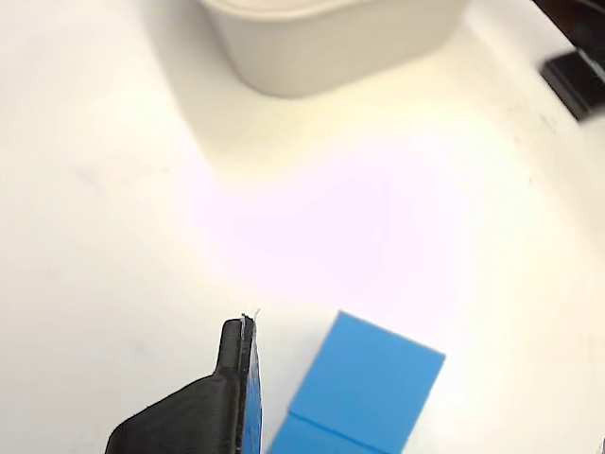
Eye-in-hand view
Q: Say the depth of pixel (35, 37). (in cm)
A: 43.0
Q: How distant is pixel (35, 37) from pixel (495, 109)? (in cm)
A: 33.9
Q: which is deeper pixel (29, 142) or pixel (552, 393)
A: pixel (29, 142)
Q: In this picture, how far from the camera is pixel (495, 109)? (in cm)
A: 40.4
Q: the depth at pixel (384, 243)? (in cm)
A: 35.5
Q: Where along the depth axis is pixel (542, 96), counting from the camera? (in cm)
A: 41.2
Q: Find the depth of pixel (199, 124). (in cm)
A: 38.9
